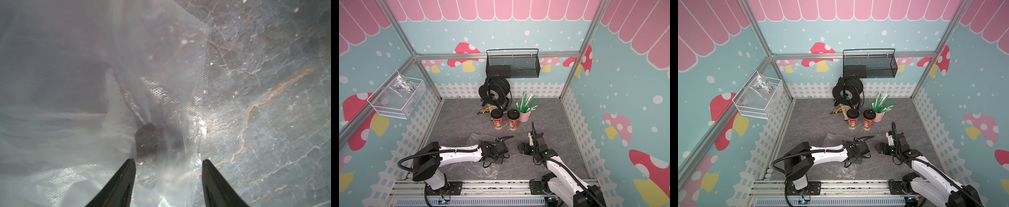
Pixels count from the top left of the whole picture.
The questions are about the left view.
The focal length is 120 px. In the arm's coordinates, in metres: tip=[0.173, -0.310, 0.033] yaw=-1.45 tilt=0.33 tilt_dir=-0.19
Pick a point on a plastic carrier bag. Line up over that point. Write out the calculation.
Plastic carrier bag: pixel (161, 85)
Spot straight below the gripper: (164, 150)
Error right in the picture ≈ -0.003 m
Error up in the picture ≈ 0.061 m
Picture right, in the arm's axes = (cos(yaw), sin(yaw)) = (cos(-1.45), sin(-1.45)) = (0.121, -0.993)
Picture up, in the arm's axes = (-sin(yaw), cos(yaw)) = (0.993, 0.121)
Move = error right · picture right + error up · picture up = -0.003 · (0.121, -0.993) + 0.061 · (0.993, 0.121) = (0.060, 0.010) m
Target = tip + move = (0.173, -0.310) + (0.060, 0.010) = (0.233, -0.300) m
Distance to move = √(0.060² + 0.010²) = 0.061 m
Lined up already (within 0.02 m)? 0.061 ≥ 0.02, so no
